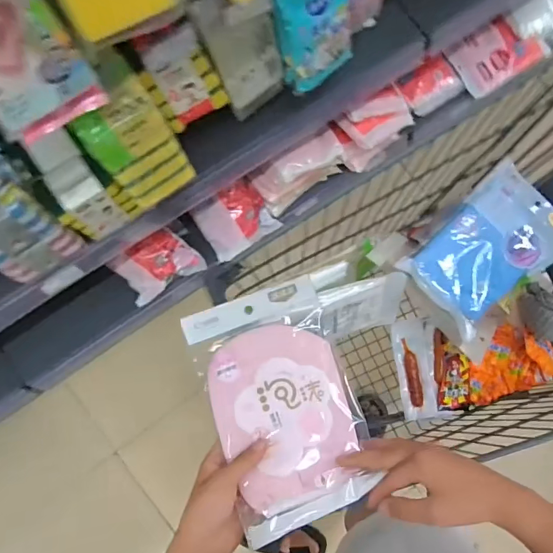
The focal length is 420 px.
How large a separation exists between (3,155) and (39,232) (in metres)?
0.143

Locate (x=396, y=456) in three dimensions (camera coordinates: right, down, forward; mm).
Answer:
(104, 157, 338)

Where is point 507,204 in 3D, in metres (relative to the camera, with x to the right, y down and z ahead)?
(0.373, -0.115, 0.661)

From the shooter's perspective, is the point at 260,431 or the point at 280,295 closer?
the point at 260,431

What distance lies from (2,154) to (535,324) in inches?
36.90

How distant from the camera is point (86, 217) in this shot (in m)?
0.816

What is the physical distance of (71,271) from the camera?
89.8 centimetres

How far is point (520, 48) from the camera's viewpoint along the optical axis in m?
1.196

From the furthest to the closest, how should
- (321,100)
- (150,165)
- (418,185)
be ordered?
(321,100)
(150,165)
(418,185)

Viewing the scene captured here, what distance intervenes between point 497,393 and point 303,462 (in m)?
0.538

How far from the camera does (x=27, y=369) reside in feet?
3.617

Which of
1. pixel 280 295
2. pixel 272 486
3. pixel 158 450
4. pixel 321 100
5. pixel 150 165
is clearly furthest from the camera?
pixel 158 450

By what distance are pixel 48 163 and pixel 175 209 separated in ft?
0.974

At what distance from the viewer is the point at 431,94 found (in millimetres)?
1238

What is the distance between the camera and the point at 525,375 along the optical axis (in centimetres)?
69.7

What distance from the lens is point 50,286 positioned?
901mm

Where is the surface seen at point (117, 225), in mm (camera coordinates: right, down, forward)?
(-285, -83, 873)

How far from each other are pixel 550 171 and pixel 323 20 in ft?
1.462

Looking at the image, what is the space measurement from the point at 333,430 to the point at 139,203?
61.3 centimetres

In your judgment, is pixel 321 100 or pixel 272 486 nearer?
pixel 272 486

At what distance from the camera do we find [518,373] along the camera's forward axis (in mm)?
704

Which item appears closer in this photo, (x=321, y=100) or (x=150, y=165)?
(x=150, y=165)

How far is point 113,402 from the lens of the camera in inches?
49.43
